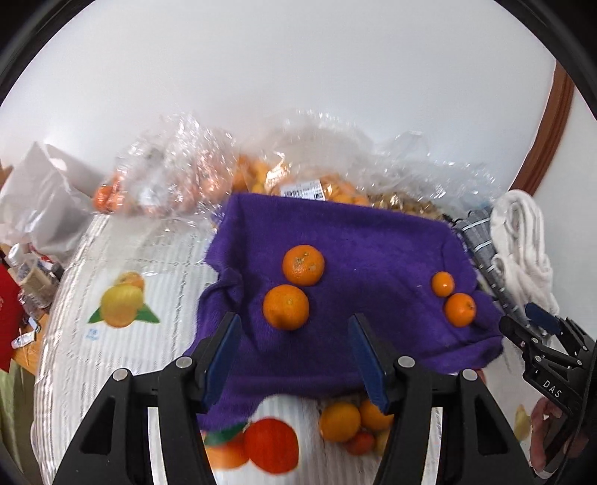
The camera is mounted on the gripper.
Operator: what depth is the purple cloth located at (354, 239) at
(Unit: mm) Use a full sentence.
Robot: From where the picture was taken, the purple cloth located at (354, 239) is about 291 mm away.
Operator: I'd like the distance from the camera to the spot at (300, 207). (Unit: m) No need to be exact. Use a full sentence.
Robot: The spot at (300, 207) sits 0.27 m from the camera.
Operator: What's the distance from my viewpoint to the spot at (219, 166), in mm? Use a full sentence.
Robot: The spot at (219, 166) is at a depth of 264 mm.
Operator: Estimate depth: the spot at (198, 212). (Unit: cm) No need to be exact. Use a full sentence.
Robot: The z-distance from the camera to the spot at (198, 212) is 25 cm.
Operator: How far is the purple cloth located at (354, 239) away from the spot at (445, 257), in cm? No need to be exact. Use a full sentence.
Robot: The distance separating the purple cloth located at (354, 239) and the spot at (445, 257) is roughly 15 cm.
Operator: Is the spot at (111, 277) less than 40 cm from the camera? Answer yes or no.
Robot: yes
